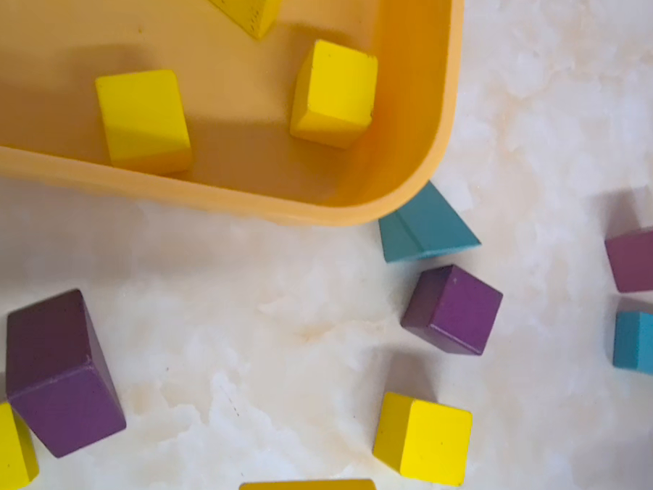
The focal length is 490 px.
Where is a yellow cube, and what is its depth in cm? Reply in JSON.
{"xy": [138, 98], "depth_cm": 18.4}
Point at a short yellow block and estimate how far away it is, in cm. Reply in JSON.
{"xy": [423, 430], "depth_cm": 20.5}
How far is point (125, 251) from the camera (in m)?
0.209
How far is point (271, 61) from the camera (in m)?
0.231
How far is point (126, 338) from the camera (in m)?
0.206
